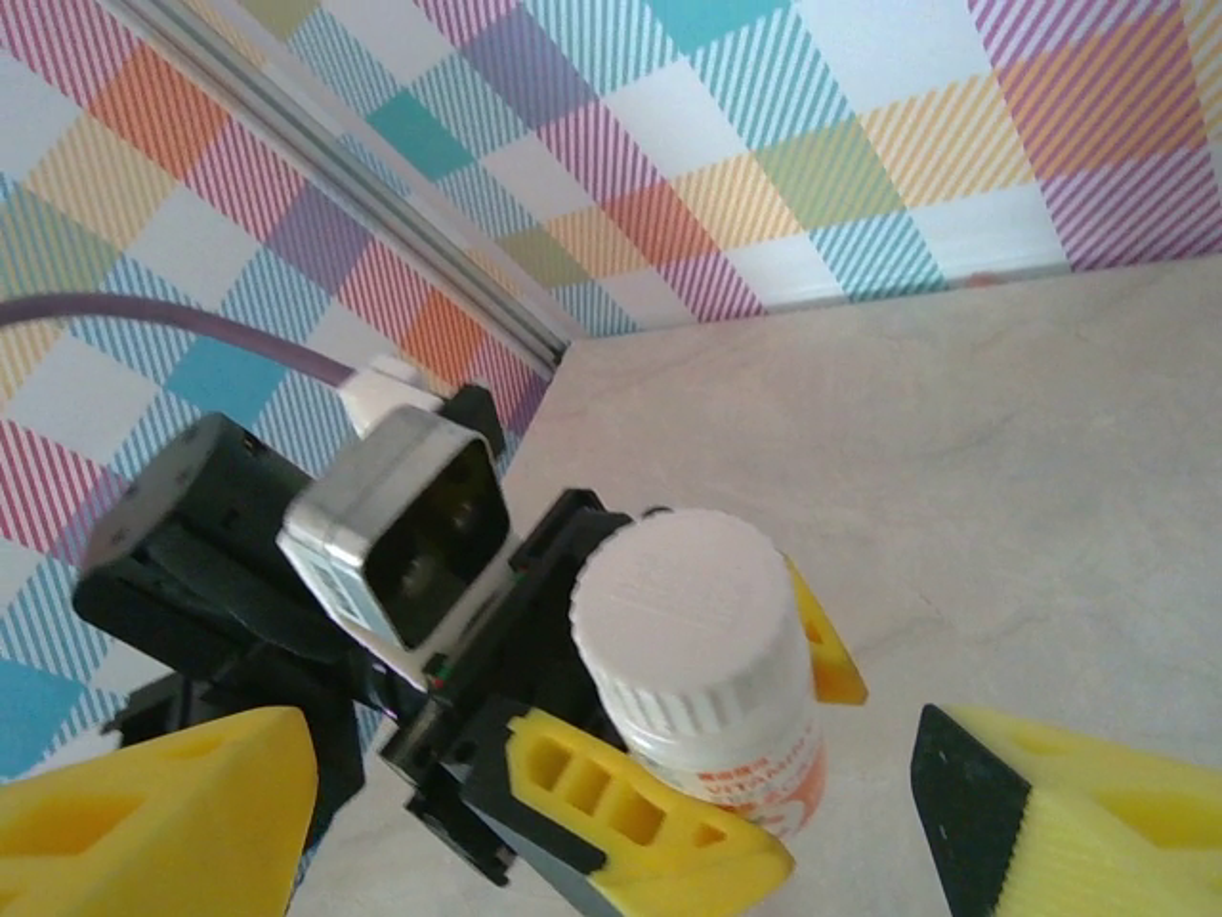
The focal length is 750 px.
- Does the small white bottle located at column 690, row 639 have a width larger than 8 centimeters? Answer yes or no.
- no
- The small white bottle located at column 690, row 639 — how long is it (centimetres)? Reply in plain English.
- close to 6.3 centimeters
